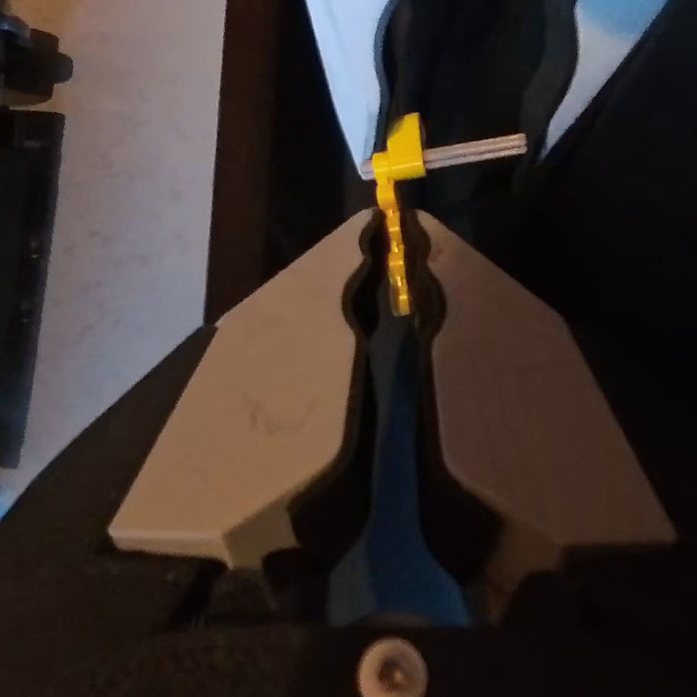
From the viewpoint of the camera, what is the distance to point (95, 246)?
0.150 m

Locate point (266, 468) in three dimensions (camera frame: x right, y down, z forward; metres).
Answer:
(-0.010, 0.014, 0.076)

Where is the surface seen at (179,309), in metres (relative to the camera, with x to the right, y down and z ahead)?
(-0.040, -0.011, 0.146)

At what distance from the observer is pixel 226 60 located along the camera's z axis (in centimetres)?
13.9

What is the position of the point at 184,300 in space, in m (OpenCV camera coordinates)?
(-0.039, -0.013, 0.146)

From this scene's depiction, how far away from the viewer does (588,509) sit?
0.069 m

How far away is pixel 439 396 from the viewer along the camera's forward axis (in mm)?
83

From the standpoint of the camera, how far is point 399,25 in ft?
0.450

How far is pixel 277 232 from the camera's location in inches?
6.21

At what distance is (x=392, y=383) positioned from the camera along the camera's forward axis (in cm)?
14.3

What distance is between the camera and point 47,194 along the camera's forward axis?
152mm

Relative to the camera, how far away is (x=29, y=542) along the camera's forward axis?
7.1cm

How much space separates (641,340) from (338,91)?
0.081m
